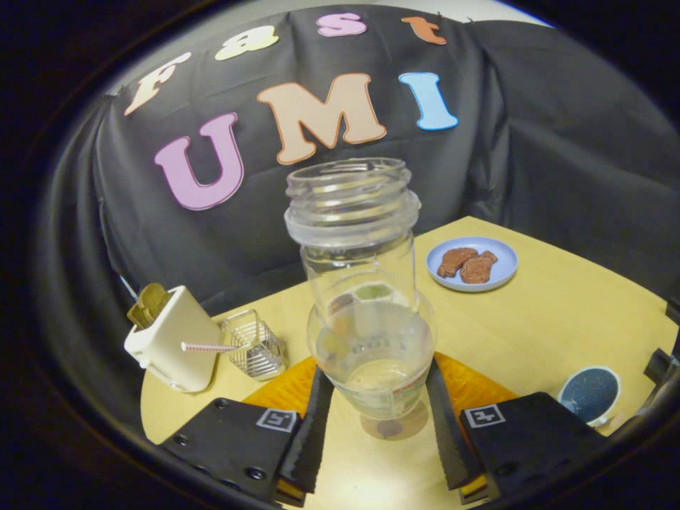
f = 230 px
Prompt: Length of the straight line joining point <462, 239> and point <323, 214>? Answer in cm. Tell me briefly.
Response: Straight-line distance, point <462, 239> to point <323, 214>: 53.7 centimeters.

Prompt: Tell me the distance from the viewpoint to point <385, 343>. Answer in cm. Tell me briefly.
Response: Point <385, 343> is at a depth of 9.0 centimeters.

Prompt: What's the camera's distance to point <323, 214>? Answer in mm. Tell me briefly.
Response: Point <323, 214> is at a depth of 69 millimeters.

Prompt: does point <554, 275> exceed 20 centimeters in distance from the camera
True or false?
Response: True

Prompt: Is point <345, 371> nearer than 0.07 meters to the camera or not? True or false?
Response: False

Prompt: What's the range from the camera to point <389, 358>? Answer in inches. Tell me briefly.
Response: The distance from the camera to point <389, 358> is 3.5 inches.

